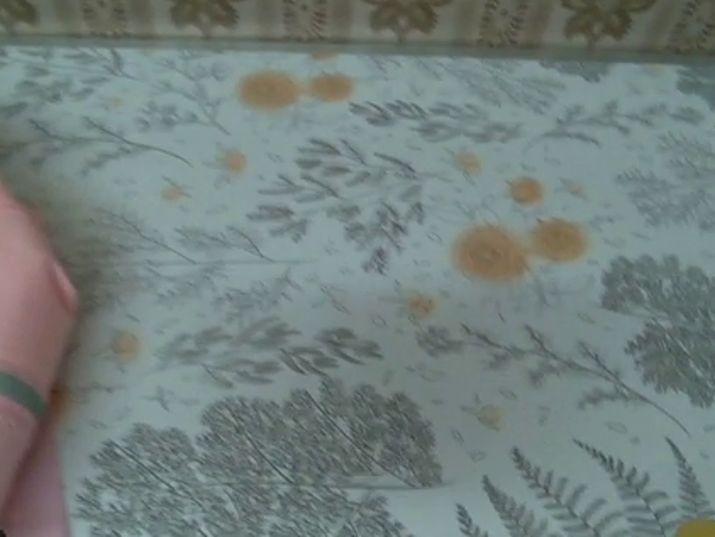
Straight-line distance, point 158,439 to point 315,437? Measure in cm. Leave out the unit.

7.0

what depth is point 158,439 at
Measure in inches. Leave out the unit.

11.3

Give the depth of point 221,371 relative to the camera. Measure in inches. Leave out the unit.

12.1

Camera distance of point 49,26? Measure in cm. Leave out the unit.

47.2

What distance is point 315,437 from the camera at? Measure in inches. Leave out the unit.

11.5

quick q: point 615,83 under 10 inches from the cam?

No.

